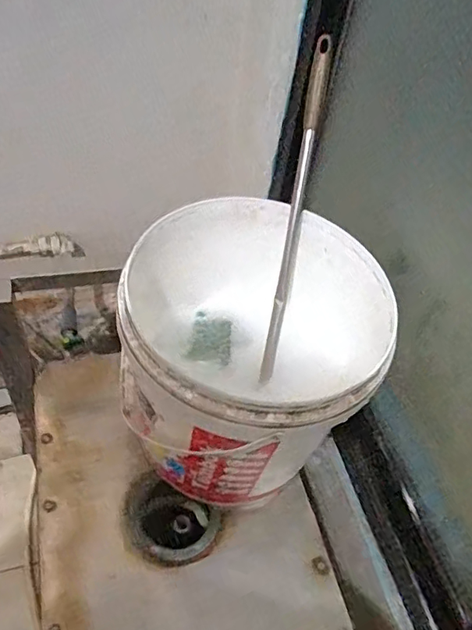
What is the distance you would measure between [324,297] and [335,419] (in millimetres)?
231

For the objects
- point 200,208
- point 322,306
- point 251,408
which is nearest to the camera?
point 251,408

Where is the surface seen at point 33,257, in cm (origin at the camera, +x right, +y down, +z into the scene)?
(-44.4, -12.6, 111.2)

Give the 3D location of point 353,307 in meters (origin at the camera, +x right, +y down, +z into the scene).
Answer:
(0.155, -0.009, 0.686)

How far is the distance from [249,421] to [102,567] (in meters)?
0.32

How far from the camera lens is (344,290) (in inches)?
27.14

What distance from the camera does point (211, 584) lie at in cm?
65.7

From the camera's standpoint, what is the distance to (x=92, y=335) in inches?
52.73

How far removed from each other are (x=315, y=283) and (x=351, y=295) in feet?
0.19

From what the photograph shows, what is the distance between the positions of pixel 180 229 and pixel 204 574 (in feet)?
1.45

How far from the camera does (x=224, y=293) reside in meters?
0.77

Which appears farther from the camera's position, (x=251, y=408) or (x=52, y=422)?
(x=52, y=422)

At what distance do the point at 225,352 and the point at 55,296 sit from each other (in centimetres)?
61.2

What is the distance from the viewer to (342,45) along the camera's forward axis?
0.69m

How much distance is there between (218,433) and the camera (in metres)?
0.55

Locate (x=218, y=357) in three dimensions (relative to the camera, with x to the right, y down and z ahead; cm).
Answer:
(-2.5, 6.2, 74.1)

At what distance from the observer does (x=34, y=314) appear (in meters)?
1.25

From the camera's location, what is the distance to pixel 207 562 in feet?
2.20

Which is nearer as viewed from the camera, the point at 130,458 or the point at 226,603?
the point at 226,603

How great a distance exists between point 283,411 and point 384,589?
15.33 inches

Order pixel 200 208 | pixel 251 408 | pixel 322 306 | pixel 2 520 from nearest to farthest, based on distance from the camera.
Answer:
pixel 251 408
pixel 200 208
pixel 322 306
pixel 2 520

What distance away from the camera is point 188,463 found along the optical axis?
624 mm

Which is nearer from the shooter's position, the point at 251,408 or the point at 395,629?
the point at 251,408
